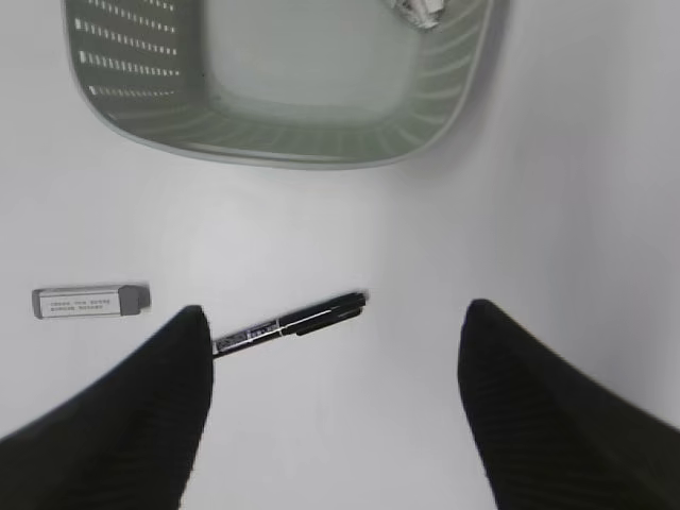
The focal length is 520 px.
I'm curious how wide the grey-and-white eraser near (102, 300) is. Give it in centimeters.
1.6 centimeters
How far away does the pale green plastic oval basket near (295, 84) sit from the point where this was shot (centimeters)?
27.4 centimeters
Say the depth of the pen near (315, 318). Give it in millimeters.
291 millimeters
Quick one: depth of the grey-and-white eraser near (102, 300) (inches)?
11.4 inches
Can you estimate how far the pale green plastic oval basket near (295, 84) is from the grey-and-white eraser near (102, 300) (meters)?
0.158 meters
